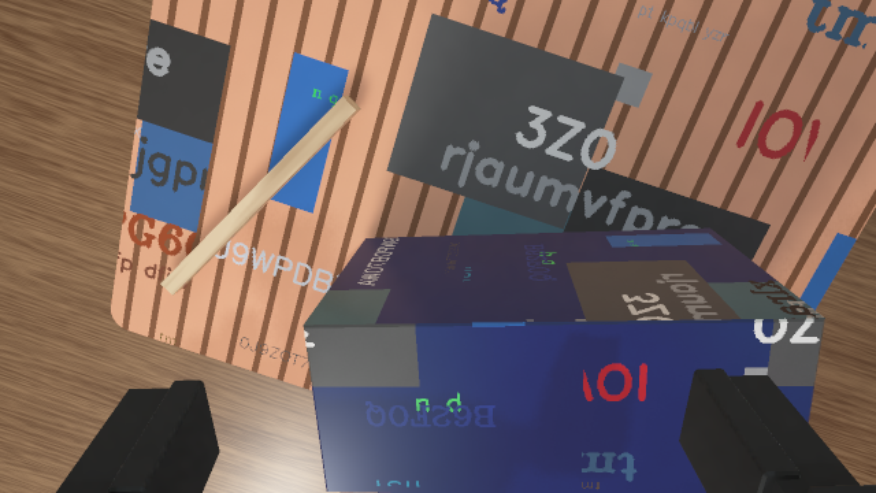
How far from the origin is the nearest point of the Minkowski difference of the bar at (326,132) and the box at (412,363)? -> 0.05 m
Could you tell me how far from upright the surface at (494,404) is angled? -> 90 degrees
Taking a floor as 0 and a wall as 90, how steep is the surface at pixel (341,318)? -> 89 degrees
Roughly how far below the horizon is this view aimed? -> 71 degrees
